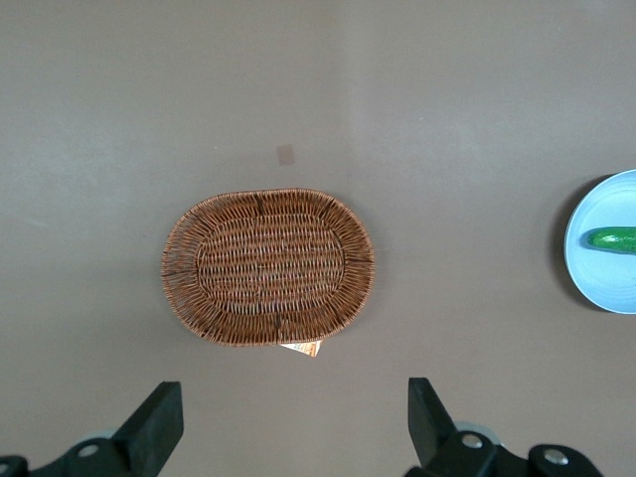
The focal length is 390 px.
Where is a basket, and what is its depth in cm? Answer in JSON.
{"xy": [265, 267], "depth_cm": 57.3}
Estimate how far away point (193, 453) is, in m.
0.62
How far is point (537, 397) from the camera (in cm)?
61.9
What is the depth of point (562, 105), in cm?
56.3
